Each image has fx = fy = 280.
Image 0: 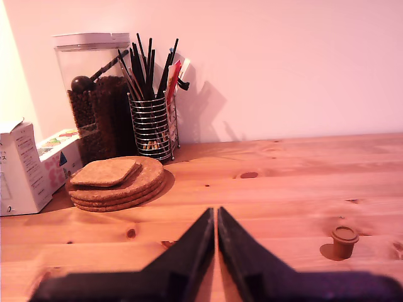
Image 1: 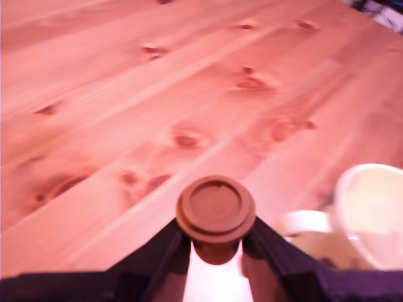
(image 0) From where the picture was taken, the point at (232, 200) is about 508 millimetres away.
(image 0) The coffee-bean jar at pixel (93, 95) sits 535 millimetres from the camera.
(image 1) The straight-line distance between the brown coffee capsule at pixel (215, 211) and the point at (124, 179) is 165 millimetres.
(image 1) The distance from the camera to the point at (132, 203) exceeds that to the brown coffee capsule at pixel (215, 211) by 136 millimetres.
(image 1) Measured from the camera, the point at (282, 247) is 89 millimetres away.
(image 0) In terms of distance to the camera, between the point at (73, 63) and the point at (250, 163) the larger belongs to the point at (250, 163).
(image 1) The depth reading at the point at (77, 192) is 235 millimetres.
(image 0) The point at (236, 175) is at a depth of 598 millimetres.
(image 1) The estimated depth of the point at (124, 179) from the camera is 248 millimetres.
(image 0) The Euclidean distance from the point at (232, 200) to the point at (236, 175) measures 99 millimetres.
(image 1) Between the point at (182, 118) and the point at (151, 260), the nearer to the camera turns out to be the point at (151, 260).
